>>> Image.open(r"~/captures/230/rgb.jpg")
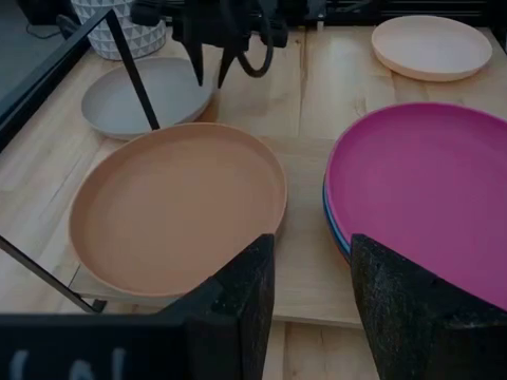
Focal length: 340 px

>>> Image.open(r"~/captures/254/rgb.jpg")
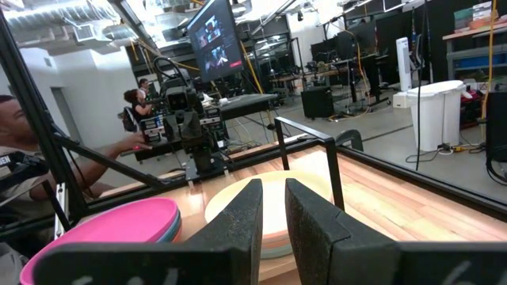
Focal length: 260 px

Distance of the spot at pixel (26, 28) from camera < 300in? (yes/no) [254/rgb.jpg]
yes
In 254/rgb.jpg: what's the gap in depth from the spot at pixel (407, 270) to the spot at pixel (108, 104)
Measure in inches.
~172.2in
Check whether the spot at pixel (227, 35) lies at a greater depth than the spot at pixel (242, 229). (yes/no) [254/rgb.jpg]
yes
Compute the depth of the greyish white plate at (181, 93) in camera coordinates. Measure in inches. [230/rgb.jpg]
~20.6in
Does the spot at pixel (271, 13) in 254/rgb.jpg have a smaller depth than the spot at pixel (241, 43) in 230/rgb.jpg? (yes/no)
no
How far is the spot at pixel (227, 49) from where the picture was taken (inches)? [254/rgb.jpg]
~50.0in
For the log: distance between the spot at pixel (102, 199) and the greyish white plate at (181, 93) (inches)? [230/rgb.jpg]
~10.0in
